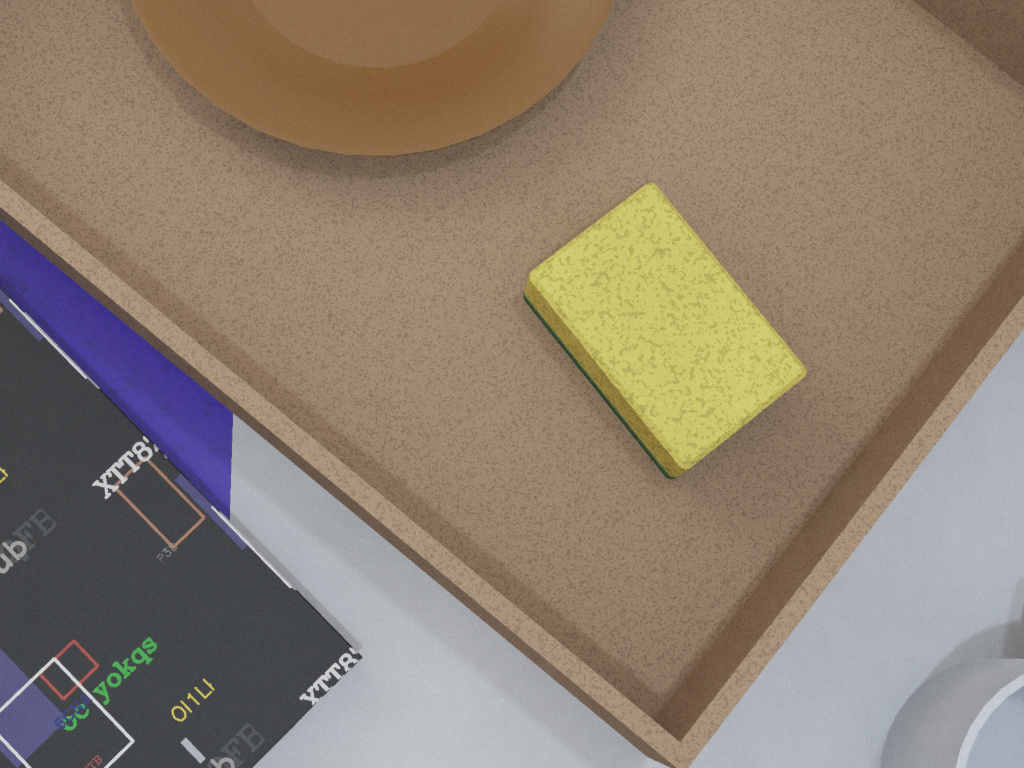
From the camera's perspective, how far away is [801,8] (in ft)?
1.952

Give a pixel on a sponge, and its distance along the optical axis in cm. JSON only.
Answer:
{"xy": [661, 331], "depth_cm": 53.4}

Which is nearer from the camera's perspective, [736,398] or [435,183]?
[736,398]

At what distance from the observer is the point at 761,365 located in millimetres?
534

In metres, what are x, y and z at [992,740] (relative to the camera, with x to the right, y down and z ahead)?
(0.173, 0.129, 0.550)

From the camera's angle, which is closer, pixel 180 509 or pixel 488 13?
pixel 180 509

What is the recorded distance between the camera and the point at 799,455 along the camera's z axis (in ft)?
1.851

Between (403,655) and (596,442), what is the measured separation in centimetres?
10.4

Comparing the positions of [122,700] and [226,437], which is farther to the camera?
[226,437]

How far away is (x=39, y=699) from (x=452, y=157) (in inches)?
9.61

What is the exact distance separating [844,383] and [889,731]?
0.128 metres

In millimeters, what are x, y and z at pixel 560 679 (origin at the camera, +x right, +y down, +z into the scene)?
(16, 100, 515)

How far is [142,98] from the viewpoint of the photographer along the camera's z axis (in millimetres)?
572

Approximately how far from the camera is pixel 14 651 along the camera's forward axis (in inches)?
20.32

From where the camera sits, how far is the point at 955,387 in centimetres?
49.8

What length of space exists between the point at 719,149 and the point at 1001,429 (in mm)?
150

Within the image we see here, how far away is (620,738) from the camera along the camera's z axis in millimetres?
545

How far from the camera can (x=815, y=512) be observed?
55.9 centimetres
